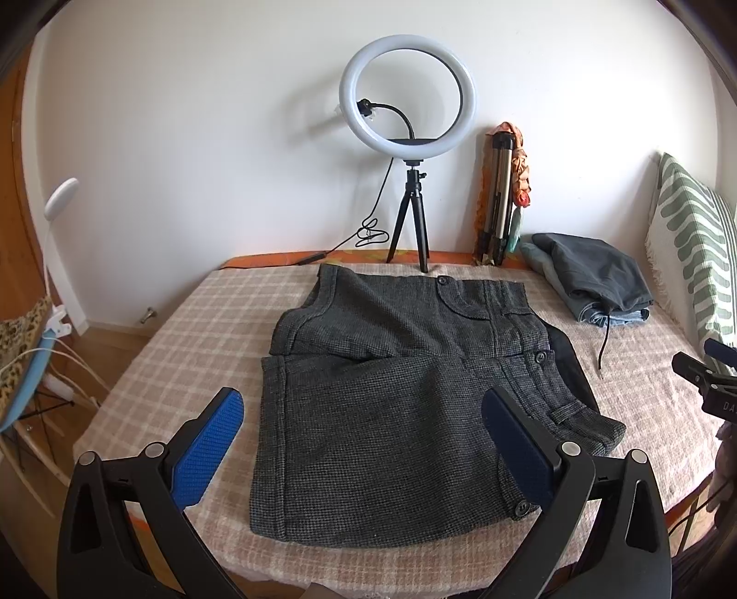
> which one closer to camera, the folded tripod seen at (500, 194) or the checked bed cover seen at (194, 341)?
The checked bed cover.
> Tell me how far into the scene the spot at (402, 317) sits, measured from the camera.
Approx. 38.3 centimetres.
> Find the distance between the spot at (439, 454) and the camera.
Approx. 23.1 centimetres.
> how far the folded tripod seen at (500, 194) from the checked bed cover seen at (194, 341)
Approx. 65.3 centimetres.
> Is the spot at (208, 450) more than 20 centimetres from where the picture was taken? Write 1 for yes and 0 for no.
0
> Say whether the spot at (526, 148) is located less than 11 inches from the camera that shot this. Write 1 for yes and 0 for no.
0
